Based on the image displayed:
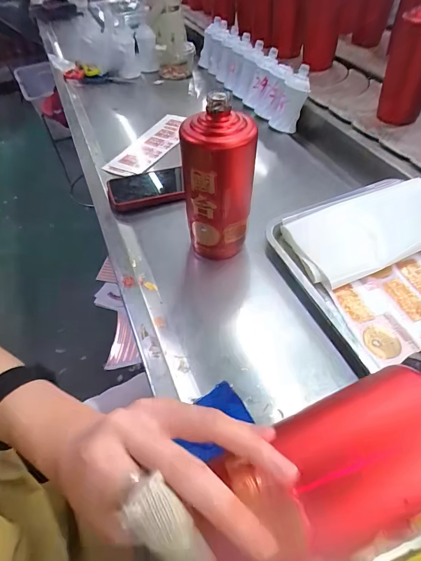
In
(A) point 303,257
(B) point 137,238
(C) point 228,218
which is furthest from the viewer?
(B) point 137,238

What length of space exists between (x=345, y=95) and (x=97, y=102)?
0.606m

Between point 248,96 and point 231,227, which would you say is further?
point 248,96

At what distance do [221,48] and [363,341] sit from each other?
2.961 feet

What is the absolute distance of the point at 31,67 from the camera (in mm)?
2075

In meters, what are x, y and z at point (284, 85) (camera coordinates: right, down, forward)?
(0.161, -0.422, 0.735)

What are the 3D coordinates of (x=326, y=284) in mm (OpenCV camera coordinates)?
(145, 5, 427)

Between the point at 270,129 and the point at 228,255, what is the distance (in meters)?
0.439

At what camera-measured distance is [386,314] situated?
407 mm

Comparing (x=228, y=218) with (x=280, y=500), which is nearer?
(x=280, y=500)

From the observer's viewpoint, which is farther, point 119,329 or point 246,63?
point 246,63

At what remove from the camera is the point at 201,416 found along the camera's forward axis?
202 millimetres

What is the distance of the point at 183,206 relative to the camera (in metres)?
0.543

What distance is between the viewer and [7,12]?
1892 mm

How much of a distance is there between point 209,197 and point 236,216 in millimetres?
42

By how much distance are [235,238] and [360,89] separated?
62.9 centimetres

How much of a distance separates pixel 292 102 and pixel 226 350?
539 mm

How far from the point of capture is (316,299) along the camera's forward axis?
0.394 meters

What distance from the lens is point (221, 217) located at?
0.394 m

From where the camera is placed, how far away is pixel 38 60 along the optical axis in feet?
6.796

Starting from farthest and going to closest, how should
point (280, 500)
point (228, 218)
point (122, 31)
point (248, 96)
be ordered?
point (122, 31), point (248, 96), point (228, 218), point (280, 500)

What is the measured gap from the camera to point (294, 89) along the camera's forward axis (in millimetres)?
707

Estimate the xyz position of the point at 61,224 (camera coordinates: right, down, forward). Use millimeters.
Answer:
(-678, -255, 1548)
